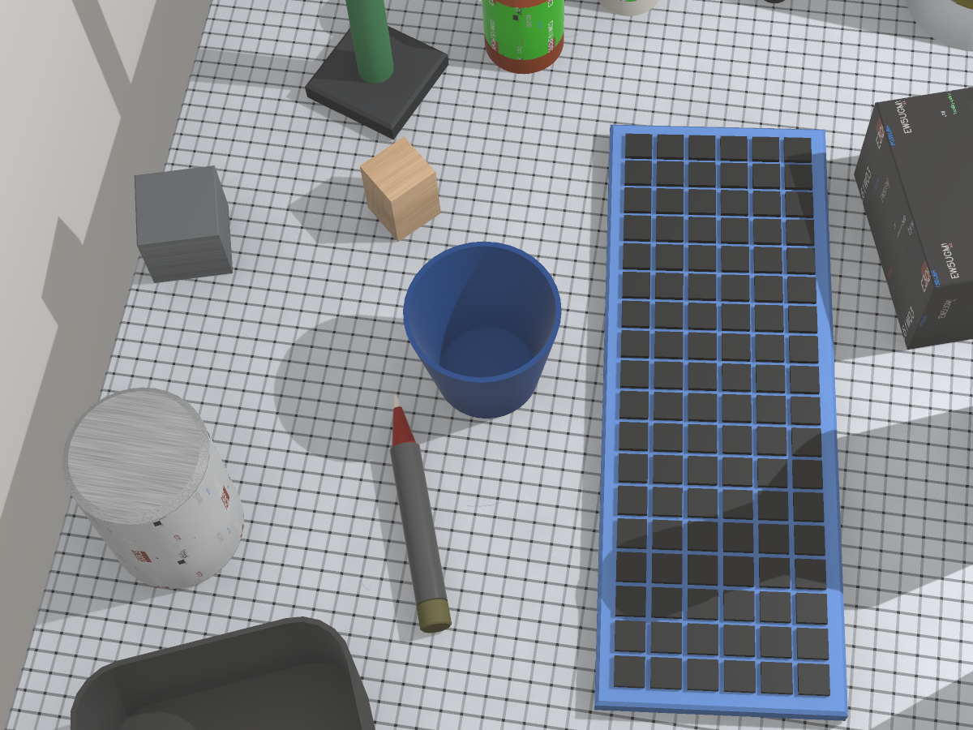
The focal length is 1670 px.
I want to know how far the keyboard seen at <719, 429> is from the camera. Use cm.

92.9 cm

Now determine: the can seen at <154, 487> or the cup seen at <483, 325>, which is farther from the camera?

The cup

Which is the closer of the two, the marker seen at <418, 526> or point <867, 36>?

The marker seen at <418, 526>

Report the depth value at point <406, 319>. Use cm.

89.6 cm

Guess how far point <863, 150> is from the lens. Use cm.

98.3 cm

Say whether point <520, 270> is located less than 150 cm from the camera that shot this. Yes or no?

Yes

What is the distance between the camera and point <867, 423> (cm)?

94.2 cm

